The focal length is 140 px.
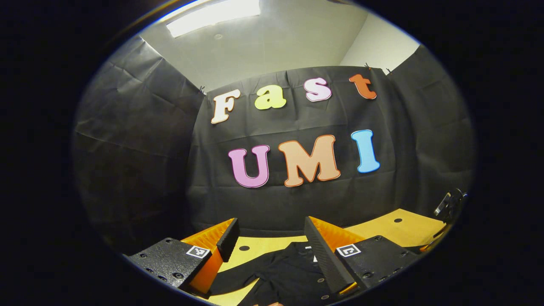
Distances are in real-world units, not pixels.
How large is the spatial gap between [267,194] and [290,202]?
150 millimetres

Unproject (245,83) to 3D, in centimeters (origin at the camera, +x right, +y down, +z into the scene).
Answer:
(-23.1, -72.3, 102.2)

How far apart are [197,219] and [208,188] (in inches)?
12.23

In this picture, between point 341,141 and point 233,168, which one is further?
point 233,168

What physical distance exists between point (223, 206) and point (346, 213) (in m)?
0.81

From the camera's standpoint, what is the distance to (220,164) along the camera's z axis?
0.92 meters

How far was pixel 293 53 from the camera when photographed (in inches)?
63.79

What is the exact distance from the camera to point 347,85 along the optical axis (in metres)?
0.73

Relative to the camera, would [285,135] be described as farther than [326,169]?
Yes

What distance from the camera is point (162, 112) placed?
0.60 m

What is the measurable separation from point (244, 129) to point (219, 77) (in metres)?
2.16

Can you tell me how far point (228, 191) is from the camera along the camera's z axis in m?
0.86

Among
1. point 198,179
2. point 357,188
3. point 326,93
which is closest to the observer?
point 357,188

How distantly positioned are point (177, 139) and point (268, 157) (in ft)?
2.19

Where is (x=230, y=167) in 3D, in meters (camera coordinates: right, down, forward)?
(-0.287, 0.097, 0.890)

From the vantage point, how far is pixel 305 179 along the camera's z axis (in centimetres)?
74.4

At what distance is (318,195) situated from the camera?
0.71 m

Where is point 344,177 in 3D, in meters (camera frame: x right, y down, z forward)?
(0.416, 0.145, 0.688)

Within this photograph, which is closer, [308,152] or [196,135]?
[308,152]

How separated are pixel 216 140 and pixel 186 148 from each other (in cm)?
26.2

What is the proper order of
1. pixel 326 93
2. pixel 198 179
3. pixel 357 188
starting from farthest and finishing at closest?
1. pixel 198 179
2. pixel 326 93
3. pixel 357 188

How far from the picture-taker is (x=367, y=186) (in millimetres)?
635

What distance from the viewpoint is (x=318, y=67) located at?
32.61 inches
